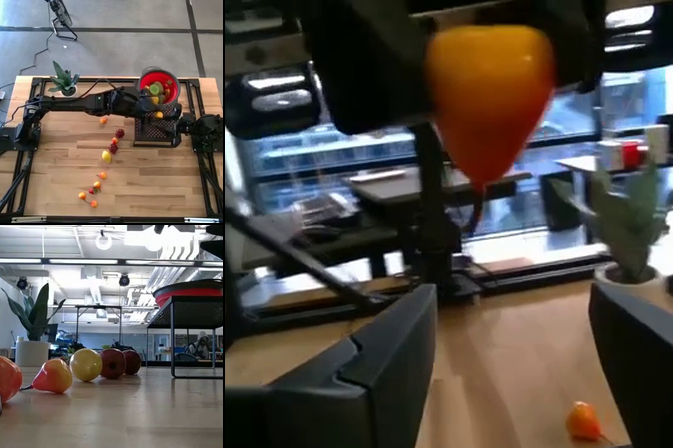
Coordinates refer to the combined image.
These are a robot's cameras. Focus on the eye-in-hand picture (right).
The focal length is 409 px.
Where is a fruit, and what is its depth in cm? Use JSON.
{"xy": [487, 76], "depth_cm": 8.0}
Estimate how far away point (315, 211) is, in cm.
118.7
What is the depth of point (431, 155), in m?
0.600
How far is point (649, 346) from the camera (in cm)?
7.6
